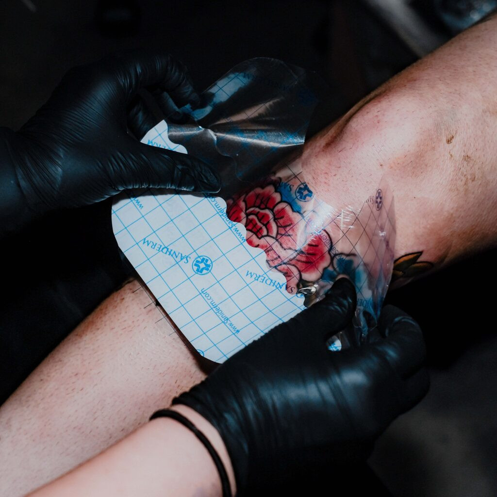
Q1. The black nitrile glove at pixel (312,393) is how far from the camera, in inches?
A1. about 16.5 inches

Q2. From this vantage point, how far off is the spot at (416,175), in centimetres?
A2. about 45.9 centimetres

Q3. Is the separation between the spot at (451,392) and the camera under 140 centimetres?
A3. yes

